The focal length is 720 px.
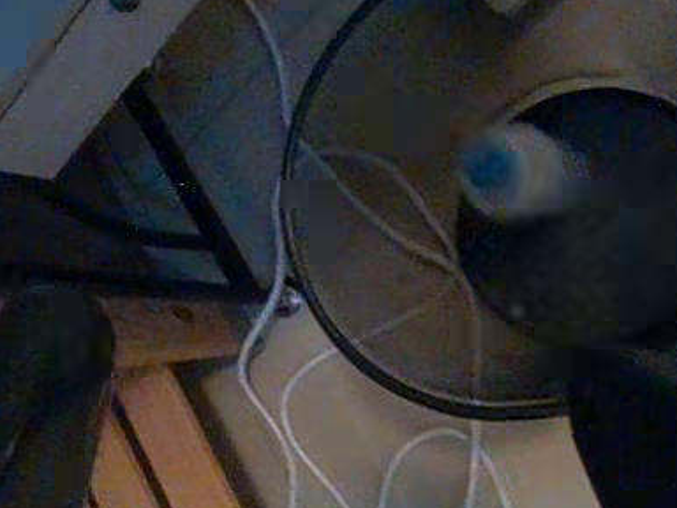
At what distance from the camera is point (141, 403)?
69.1cm

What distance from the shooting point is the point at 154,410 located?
0.686 meters

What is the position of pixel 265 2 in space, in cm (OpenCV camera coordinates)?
(-7.9, -26.6, 77.1)

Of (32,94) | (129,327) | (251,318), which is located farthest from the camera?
(251,318)

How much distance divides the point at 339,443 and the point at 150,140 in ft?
1.205

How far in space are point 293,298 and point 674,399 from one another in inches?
26.47

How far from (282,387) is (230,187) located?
227 mm

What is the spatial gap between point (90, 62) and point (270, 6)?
0.382m

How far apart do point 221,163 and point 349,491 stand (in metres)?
0.381

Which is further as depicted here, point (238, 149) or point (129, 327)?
point (238, 149)

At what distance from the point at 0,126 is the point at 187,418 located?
0.341 m

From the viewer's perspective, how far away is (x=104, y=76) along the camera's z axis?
0.439 m

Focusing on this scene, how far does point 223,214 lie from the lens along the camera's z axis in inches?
31.36

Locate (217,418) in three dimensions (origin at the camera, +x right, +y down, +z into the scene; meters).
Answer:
(-0.138, 0.189, 0.805)

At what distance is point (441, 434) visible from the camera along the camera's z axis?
0.681 meters

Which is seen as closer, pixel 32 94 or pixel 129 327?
pixel 32 94

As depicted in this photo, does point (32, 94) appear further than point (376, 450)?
No

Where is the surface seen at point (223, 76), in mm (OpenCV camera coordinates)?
(-129, -196, 800)

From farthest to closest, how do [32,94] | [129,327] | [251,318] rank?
[251,318] > [129,327] > [32,94]

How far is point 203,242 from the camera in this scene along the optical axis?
707 millimetres

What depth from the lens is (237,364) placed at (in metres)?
0.781

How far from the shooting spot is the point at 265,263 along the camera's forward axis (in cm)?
77.2

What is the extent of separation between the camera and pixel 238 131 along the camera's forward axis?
79.7 centimetres
